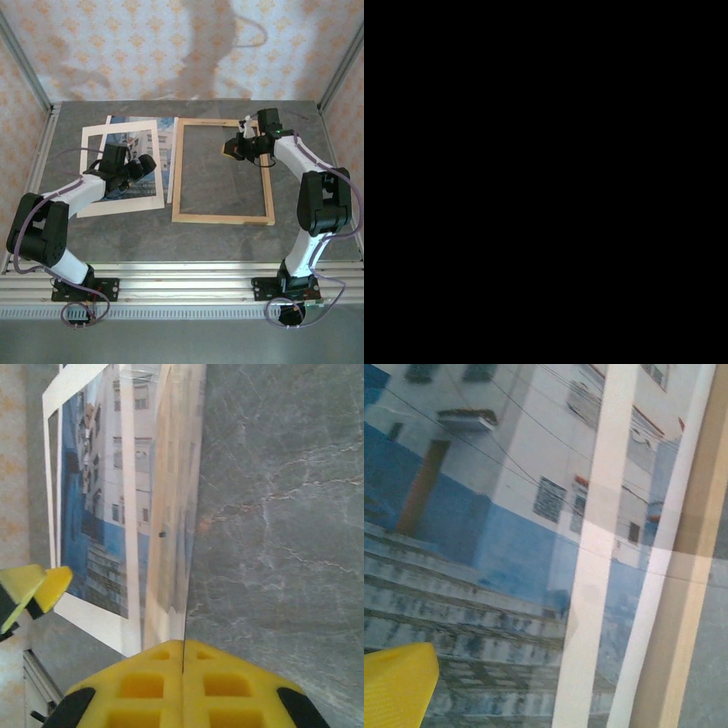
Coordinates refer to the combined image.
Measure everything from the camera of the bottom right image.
1. In the left-right direction, how far is the pale tan strip @ <705, 553> from the fingers? [cm] Positive means right.
8.4
2. Along the tool's pointing axis, how far past the tip is the pale tan strip @ <705, 553>? [cm]
11.4
